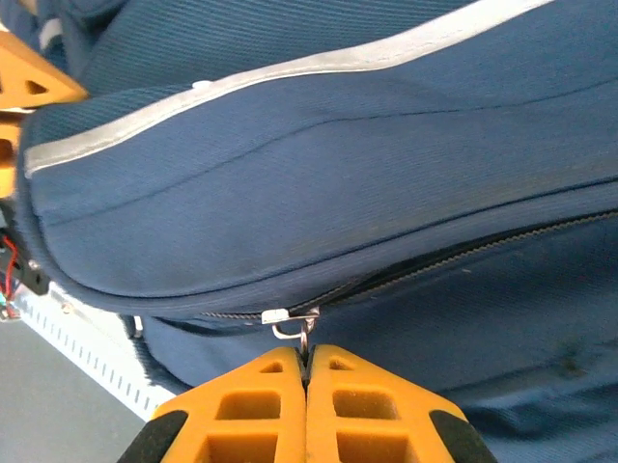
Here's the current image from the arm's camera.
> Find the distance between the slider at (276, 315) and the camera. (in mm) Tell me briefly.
The distance from the camera to the slider at (276, 315) is 100 millimetres.
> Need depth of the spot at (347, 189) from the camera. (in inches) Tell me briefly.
The z-distance from the camera to the spot at (347, 189) is 3.9 inches.
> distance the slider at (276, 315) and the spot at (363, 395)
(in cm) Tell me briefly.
The 3D distance between the slider at (276, 315) and the spot at (363, 395) comes to 3.6 centimetres.
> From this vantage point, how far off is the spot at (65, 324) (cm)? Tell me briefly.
The spot at (65, 324) has a depth from the camera of 36.3 centimetres.
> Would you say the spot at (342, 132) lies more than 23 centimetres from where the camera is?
no
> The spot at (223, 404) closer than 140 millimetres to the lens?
yes
